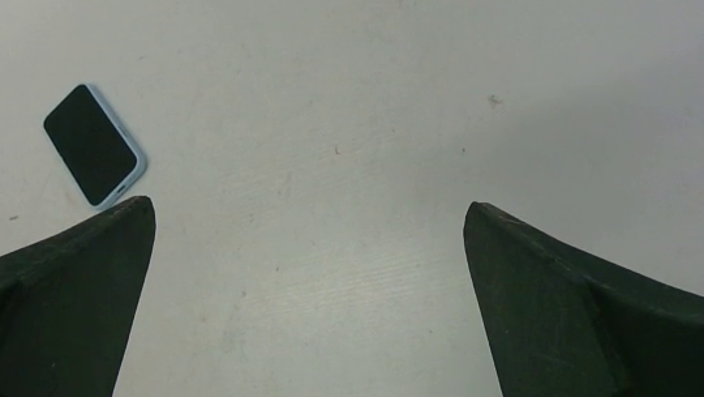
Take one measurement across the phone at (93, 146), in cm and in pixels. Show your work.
Real size ≈ 7.5 cm
Edges: (67, 165), (122, 126)
Size in the image = √((122 − 67)² + (165 − 126)²) = 67 px
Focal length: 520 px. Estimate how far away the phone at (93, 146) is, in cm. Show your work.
Depth = focal length × real size / size in the image = 520 × 7.5 / 67 = 58.2 cm
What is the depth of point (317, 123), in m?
0.48
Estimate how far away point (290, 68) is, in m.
0.51
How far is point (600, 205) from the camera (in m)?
0.39
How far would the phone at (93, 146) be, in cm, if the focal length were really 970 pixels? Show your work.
Depth = focal length × real size / size in the image = 970 × 7.5 / 67 = 108.6 cm
